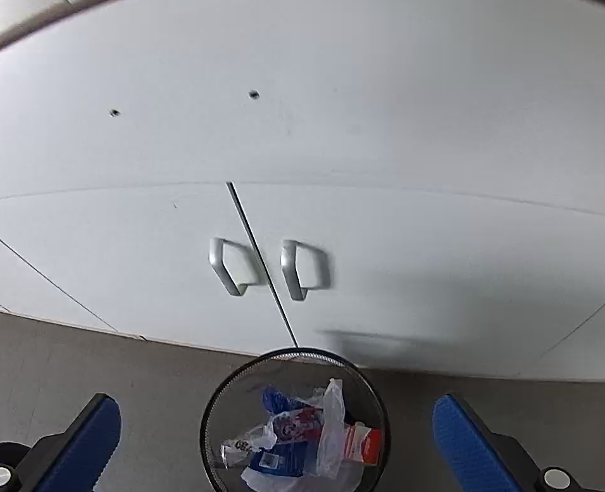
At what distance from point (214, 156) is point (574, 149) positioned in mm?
233

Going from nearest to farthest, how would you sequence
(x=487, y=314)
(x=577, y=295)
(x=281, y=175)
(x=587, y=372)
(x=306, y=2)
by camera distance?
(x=306, y=2)
(x=281, y=175)
(x=577, y=295)
(x=487, y=314)
(x=587, y=372)

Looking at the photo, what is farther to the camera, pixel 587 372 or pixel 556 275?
pixel 587 372

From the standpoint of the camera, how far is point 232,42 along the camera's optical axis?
0.171 meters

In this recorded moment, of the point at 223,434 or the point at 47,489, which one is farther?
the point at 223,434

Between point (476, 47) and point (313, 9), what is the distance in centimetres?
7.6

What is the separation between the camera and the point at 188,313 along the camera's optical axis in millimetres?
586

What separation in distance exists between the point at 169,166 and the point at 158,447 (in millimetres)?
676

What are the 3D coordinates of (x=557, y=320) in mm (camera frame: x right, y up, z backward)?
(321, -82, -405)

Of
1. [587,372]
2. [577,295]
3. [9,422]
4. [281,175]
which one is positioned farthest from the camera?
[9,422]

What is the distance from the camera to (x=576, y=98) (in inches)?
6.24

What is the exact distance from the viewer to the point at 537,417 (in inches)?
24.47

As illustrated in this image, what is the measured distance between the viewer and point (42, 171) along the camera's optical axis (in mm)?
283

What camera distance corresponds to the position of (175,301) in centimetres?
54.3

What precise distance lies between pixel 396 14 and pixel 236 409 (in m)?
0.538

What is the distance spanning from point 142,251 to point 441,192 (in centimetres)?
32.2

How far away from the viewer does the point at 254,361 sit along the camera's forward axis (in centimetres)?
52.1

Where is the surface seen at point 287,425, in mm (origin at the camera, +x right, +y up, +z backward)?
(-19, -259, -523)

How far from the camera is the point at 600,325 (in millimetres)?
398

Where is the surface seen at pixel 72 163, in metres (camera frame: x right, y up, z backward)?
(-0.184, 0.072, -0.272)

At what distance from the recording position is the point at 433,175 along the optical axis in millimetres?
243

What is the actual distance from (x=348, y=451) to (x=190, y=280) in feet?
0.988

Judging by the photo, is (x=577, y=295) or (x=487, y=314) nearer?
(x=577, y=295)
